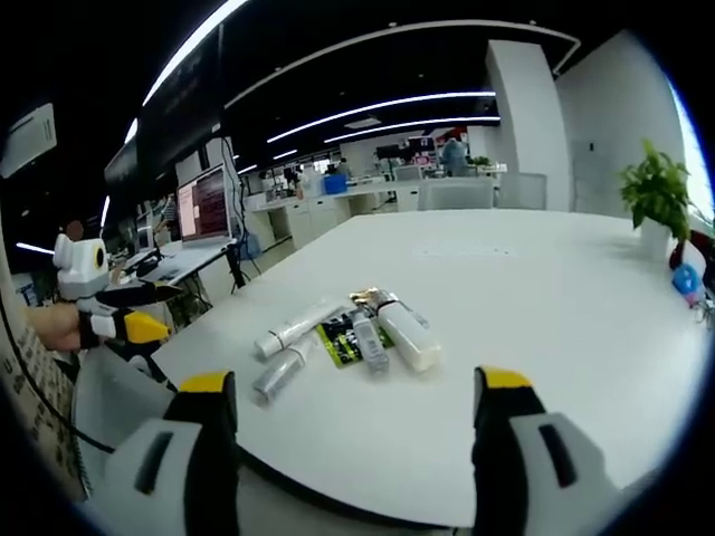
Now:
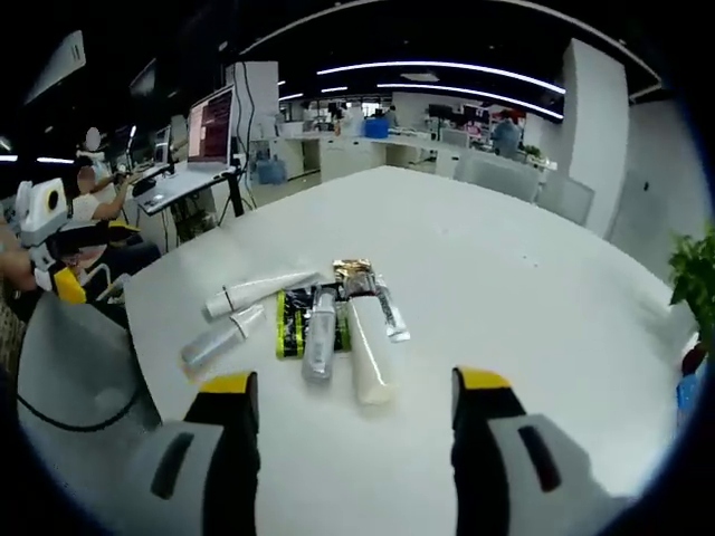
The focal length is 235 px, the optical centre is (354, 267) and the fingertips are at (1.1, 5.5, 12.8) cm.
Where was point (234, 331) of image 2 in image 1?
[294, 358]
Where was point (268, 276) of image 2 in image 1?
[302, 316]
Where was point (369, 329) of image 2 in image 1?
[400, 323]
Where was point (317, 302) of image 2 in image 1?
[354, 318]
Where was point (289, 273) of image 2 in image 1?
[318, 310]
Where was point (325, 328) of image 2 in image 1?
[370, 332]
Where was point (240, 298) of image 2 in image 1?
[288, 336]
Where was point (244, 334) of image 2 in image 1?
[303, 359]
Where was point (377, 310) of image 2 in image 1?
[402, 310]
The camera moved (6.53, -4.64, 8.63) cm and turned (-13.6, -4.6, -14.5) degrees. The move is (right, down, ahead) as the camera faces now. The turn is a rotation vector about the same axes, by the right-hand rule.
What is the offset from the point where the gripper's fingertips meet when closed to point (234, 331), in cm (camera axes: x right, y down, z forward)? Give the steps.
In image 1: (294, 358)
Lens distortion: too large to triangulate
Estimated depth ≈ 24.4 cm
Right of the camera ≈ -14.2 cm
Down from the camera ≈ 7.5 cm
Offset = (right, down, depth) - fingertips = (-14.2, 7.5, 24.4) - (1.1, 5.5, 12.8) = (-15.3, 2.0, 11.6) cm
Is that point where the fingertips would close? no
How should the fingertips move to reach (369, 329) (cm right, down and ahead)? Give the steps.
In image 1: (400, 323)
Lens distortion: small
Without the rotation = (400, 323) rotated by (13.6, 4.6, 14.5) degrees = (410, 279)
Disparity in y = 279 - 329 = -50 px
Pixels from centre = 279 - 267 = 12 px
Depth = (focal length · move down - pixels from centre · move ahead) / disparity = (235 · (-4.64) - 12 · 8.63) / (-50) = (-1090.4 - 103.56) / (-50) = -1193.96 / (-50) = 23.9 cm
Right of the camera = (x - centre x) · depth / focal length = (369 - 354) · 23.9 / 235 = 1.5 cm
Down from the camera = (y - centre y) · depth / focal length = (329 - 267) · 23.9 / 235 = 6.3 cm
Offset = (right, down, depth) - fingertips = (1.5, 6.3, 23.9) - (1.1, 5.5, 12.8) = (0.4, 0.8, 11.1) cm
Is that point where the fingertips would close? no
